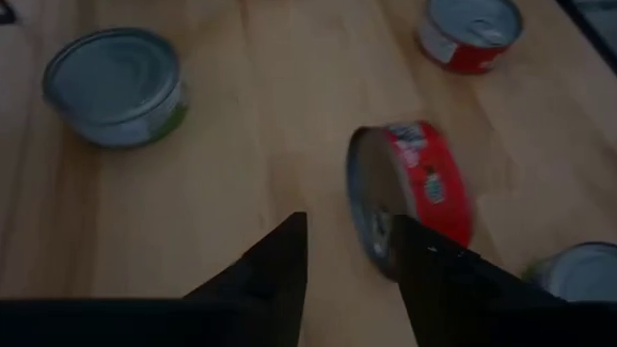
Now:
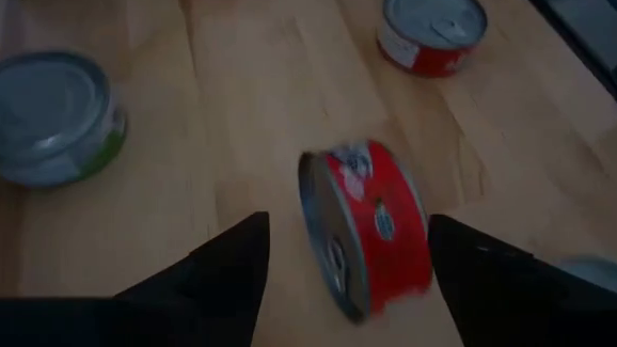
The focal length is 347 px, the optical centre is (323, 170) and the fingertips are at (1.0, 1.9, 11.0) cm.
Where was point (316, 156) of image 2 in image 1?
[372, 130]
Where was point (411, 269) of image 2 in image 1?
[454, 232]
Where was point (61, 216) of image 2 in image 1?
[130, 176]
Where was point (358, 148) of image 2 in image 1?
[410, 126]
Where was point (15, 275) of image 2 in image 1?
[93, 229]
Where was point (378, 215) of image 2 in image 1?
[430, 182]
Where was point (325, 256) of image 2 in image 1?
[368, 225]
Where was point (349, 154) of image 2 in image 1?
[404, 130]
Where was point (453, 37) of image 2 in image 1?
[489, 38]
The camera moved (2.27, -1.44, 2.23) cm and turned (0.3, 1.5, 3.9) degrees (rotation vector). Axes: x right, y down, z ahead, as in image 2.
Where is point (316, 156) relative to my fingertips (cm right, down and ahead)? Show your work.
In image 1: (372, 130)
Lens distortion: small
Corrected for the turn = (372, 130) rotated by (-0.3, -1.5, -3.9) degrees = (360, 129)
Parallax in x = 360 - 316 = 44 px
Pixels from centre = 360 - 323 = 37 px
Depth = (focal length * move right - pixels from centre * move ahead) / parallax = (347 * 2.27 - 37 * 2.23) / 44 = (787.69 - 82.51) / 44 = 705.18 / 44 = 16.0 cm
Right of the camera = (x - centre x) * depth / focal length = (316 - 323) * 16.0 / 347 = -0.3 cm
Down from the camera = (y - centre y) * depth / focal length = (156 - 170) * 16.0 / 347 = -0.6 cm
From the fingertips = (right, down, depth) - fingertips = (-0.3, -0.6, 16.0) - (1.0, 1.9, 11.0) = (-1.3, -2.5, 5.0) cm
Between the fingers? no
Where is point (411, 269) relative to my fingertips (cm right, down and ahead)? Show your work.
In image 1: (454, 232)
Lens distortion: small
Corrected for the turn = (454, 232) rotated by (-0.3, -1.5, -3.9) degrees = (448, 225)
Parallax in y = 225 - 269 = -44 px
Pixels from centre = 225 - 170 = 55 px
Depth = (focal length * move down - pixels from centre * move ahead) / parallax = (347 * (-1.44) - 55 * 2.23) / (-44) = (-499.68 - 122.65) / (-44) = -622.33 / (-44) = 14.1 cm
Right of the camera = (x - centre x) * depth / focal length = (411 - 323) * 14.1 / 347 = 3.6 cm
Down from the camera = (y - centre y) * depth / focal length = (269 - 170) * 14.1 / 347 = 4.0 cm
From the fingertips = (right, down, depth) - fingertips = (3.6, 4.0, 14.1) - (1.0, 1.9, 11.0) = (2.6, 2.1, 3.1) cm
Between the fingers? no
